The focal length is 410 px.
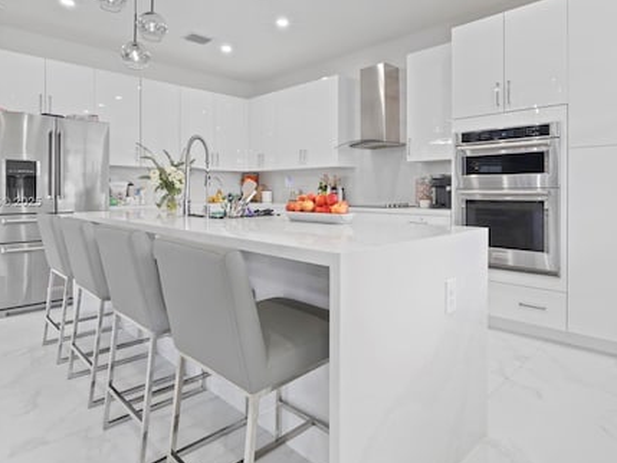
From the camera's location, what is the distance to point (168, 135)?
5033mm

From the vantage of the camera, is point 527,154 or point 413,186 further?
point 413,186

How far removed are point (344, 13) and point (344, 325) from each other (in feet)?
11.6

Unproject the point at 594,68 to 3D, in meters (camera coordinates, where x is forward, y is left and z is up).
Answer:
(2.61, -1.89, 1.08)

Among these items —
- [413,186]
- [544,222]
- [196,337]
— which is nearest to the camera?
[196,337]

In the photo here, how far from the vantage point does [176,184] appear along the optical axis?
2731mm

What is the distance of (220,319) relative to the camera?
1.16m

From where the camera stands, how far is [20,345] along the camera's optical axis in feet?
9.83

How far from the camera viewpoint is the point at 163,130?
4.98 meters

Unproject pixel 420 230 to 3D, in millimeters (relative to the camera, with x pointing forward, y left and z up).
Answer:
(1593, -436, 6)

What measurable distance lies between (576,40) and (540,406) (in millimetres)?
2322

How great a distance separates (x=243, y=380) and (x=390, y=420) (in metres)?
0.47

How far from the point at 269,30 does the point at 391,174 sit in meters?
2.04

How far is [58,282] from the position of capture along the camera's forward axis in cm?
399

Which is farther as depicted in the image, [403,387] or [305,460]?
[305,460]

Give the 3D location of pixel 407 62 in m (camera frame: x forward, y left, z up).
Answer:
(3.96, -0.99, 1.68)

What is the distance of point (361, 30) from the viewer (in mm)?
4202

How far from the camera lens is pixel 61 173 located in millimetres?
3963

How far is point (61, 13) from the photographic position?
383 cm

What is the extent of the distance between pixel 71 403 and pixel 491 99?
132 inches

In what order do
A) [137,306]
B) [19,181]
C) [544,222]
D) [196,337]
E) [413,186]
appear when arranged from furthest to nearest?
[413,186]
[19,181]
[544,222]
[137,306]
[196,337]

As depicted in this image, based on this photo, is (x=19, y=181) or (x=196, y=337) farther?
(x=19, y=181)

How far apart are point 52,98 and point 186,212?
8.16ft
